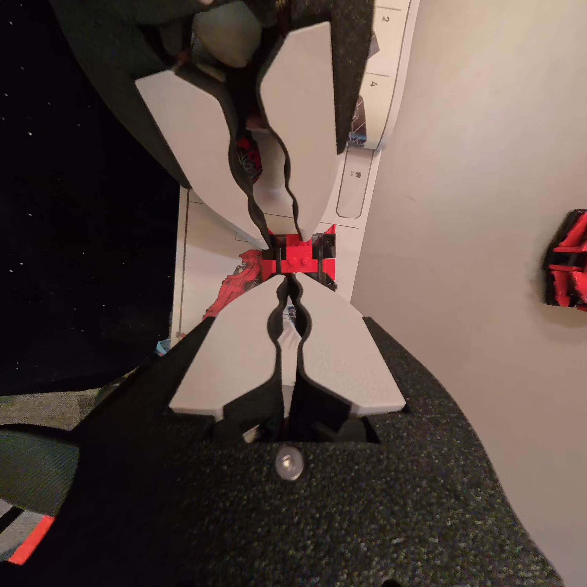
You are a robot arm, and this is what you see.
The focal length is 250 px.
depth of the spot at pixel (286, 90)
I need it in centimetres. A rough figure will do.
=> Maybe 9 centimetres.
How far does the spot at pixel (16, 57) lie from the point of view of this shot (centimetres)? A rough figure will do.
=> Estimated at 14 centimetres.
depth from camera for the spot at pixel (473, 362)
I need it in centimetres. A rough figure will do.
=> Roughly 18 centimetres from the viewpoint.
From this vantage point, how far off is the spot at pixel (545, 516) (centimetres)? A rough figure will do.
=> It's roughly 21 centimetres from the lens.
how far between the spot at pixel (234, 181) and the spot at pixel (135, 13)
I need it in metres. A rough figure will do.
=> Around 0.05 metres.
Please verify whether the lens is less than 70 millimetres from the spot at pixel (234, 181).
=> Nope.
